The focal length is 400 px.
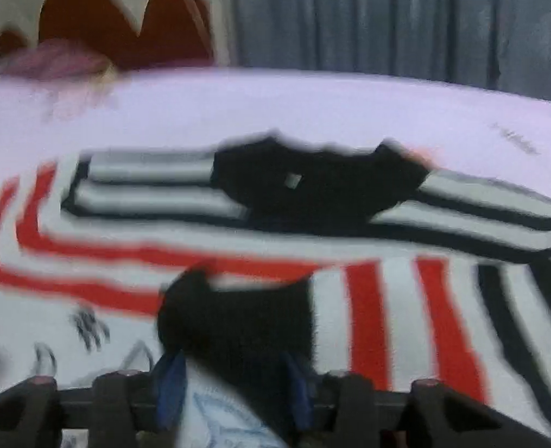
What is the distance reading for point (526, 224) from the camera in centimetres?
22.0

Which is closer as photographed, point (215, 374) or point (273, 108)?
point (215, 374)

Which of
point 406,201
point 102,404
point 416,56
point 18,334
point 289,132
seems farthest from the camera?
point 416,56

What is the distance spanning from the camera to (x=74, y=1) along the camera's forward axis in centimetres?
153.6

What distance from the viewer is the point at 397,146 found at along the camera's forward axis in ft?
0.99

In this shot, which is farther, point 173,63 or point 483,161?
point 173,63

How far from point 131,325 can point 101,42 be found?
1831mm

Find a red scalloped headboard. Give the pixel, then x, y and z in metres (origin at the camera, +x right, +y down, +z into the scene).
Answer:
(114, 23), at (-0.689, -0.918, 1.551)

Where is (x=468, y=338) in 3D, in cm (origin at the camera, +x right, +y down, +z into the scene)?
(8.7, 4.8, 16.0)

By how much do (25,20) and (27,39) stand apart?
0.361 feet

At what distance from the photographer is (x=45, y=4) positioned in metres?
1.57

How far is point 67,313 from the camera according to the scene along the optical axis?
7.52 inches

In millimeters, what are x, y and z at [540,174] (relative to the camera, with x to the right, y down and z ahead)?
(211, -44, 272)

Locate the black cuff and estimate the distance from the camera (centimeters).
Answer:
(245, 321), 16.0 centimeters

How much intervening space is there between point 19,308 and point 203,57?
1.56 m

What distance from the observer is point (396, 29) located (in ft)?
4.21

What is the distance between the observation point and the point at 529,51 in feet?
3.57

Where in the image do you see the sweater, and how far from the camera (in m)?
(114, 343), 0.174 m

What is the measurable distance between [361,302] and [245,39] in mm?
1494

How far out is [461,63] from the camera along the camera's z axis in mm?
1237
